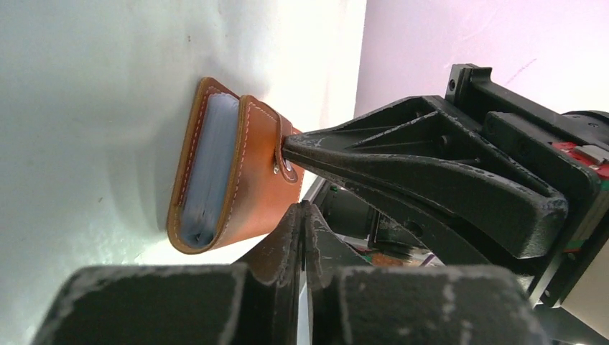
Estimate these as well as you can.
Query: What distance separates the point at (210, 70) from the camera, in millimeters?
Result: 142 millimeters
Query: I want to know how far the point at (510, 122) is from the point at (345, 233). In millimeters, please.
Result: 318 millimeters
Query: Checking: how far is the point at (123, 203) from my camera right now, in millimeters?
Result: 106 millimeters
